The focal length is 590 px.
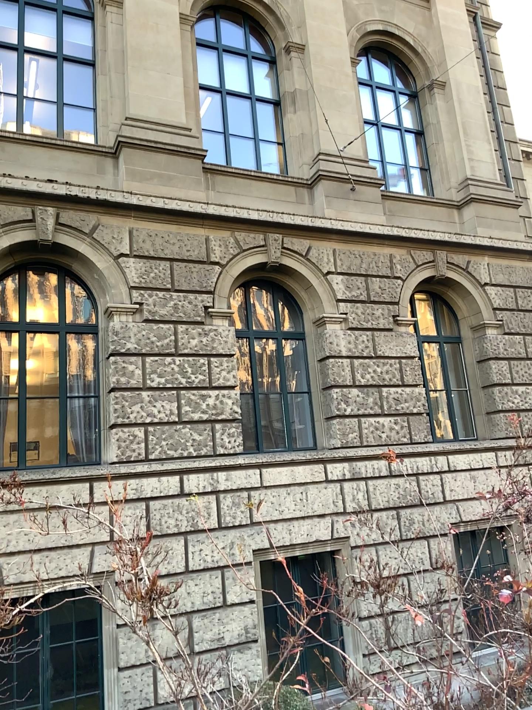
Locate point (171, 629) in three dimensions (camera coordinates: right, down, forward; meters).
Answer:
(-0.31, 0.93, 1.94)

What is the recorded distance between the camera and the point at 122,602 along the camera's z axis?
1.65 metres

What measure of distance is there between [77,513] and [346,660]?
0.99 meters

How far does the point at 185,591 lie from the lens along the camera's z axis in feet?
6.54

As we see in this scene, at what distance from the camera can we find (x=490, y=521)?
2.87m

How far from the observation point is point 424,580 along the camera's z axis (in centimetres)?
255

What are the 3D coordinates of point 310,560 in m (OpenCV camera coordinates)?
(0.23, 1.07, 2.95)

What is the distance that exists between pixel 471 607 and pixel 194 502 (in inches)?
49.1

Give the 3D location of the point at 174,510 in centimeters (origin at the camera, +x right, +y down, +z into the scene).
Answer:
(-31, 56, 203)

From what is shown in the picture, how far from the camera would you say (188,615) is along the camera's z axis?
198 centimetres

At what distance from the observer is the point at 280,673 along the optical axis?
6.42ft

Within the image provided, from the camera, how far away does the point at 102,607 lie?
1.90m

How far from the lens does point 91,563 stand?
6.33 feet

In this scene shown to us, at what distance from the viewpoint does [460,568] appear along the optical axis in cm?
261
